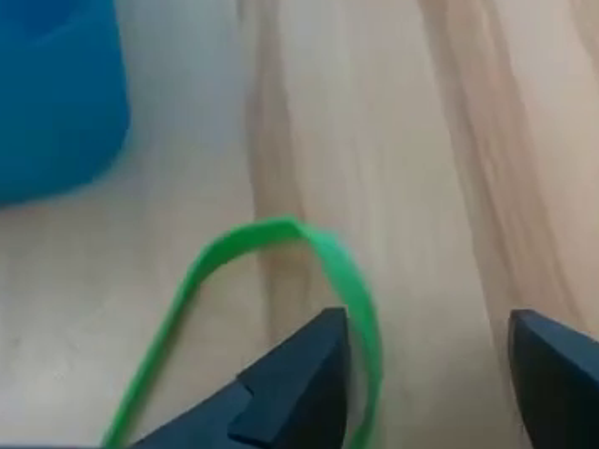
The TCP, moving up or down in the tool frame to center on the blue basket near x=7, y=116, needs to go 4.5 centimetres up.
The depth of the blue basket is 9.3 centimetres.
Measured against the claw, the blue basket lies left.
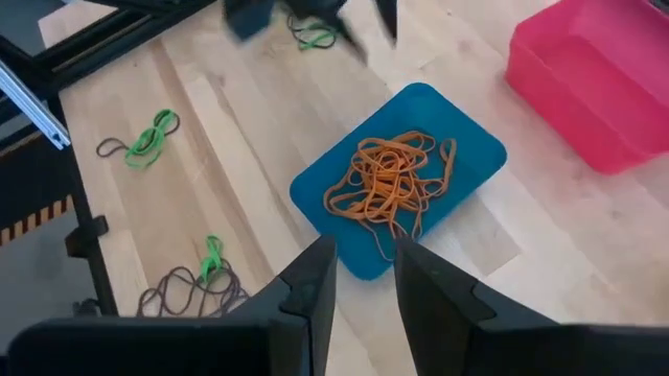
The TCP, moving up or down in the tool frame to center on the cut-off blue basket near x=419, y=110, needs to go 0.5 centimetres up.
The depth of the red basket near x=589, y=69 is 39.7 centimetres.
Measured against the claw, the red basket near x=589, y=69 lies right.
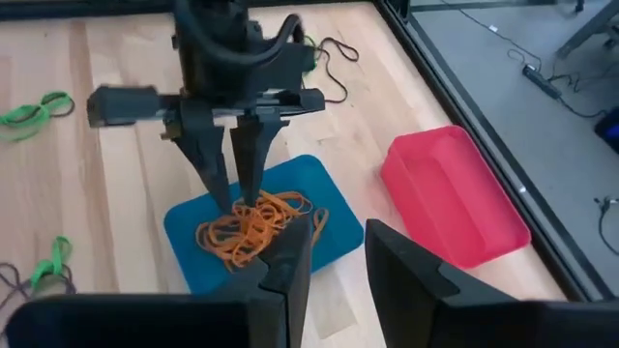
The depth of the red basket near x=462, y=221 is 45.4 centimetres.
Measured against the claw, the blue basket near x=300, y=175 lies left.
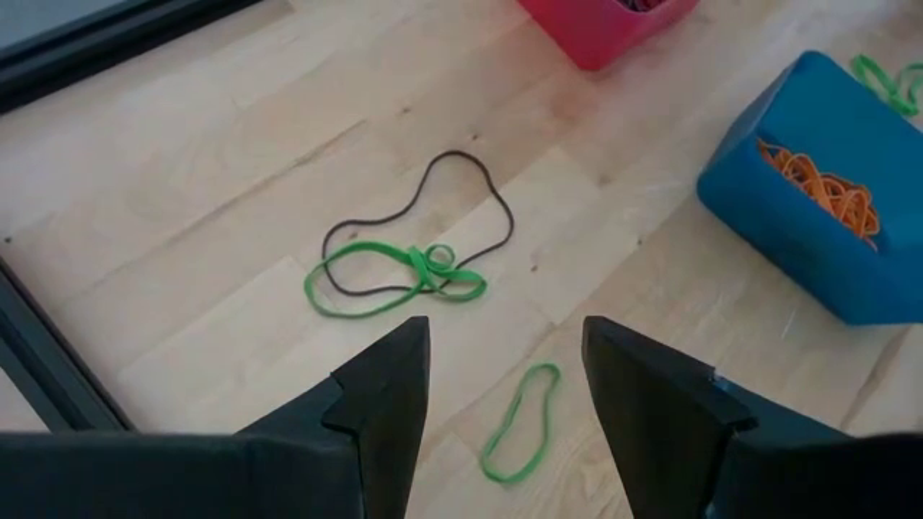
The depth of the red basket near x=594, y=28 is 33.3 centimetres.
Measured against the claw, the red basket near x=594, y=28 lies right.
